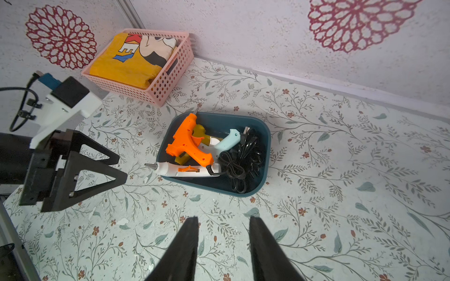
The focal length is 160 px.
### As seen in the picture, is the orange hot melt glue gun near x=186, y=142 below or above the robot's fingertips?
above

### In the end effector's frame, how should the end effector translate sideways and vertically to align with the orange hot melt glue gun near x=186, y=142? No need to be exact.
8 cm left, then 7 cm down

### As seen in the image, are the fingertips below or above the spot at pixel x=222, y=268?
above

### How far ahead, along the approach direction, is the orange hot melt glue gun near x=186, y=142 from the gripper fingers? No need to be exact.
23 cm

